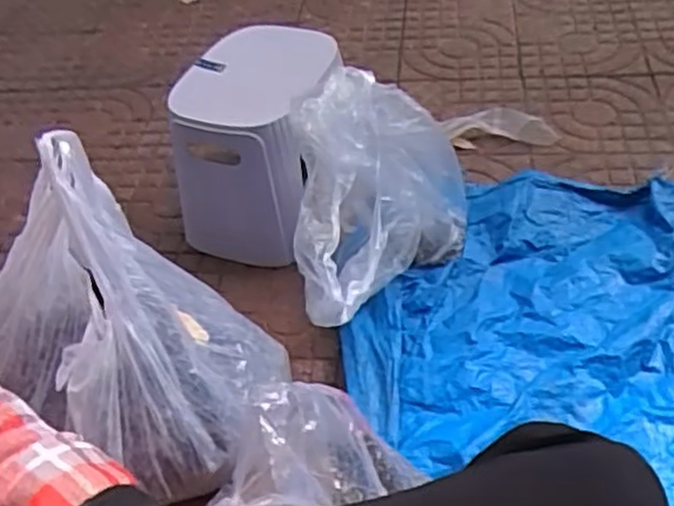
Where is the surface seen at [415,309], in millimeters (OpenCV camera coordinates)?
(114, 82, 1064)

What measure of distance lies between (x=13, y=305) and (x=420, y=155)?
1.956 ft

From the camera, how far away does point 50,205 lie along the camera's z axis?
68.9cm

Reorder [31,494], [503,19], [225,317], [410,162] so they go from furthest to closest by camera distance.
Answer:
[503,19] → [410,162] → [225,317] → [31,494]

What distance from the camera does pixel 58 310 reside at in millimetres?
771

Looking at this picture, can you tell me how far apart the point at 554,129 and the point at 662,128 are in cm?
19.8

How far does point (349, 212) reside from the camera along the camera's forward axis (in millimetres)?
1063

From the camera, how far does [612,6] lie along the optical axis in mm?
1609

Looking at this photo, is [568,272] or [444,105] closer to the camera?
[568,272]

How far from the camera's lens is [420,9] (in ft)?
5.466

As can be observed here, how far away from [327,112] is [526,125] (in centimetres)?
54.1

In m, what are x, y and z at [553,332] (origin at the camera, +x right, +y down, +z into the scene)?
(0.301, 0.111, 1.015)

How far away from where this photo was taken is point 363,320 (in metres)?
1.013

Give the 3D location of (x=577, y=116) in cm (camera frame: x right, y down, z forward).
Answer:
(45.4, -25.8, 138.0)

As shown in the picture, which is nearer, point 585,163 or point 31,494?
point 31,494

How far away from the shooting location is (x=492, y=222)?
114.4 cm

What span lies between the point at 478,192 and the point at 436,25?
1.976 feet

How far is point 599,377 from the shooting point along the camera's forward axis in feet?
3.141

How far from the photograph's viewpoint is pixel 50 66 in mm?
1632

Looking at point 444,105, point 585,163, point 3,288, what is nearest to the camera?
point 3,288

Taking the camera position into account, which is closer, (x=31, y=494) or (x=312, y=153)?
(x=31, y=494)

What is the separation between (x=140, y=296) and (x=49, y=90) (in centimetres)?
101.0

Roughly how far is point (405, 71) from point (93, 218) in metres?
0.972
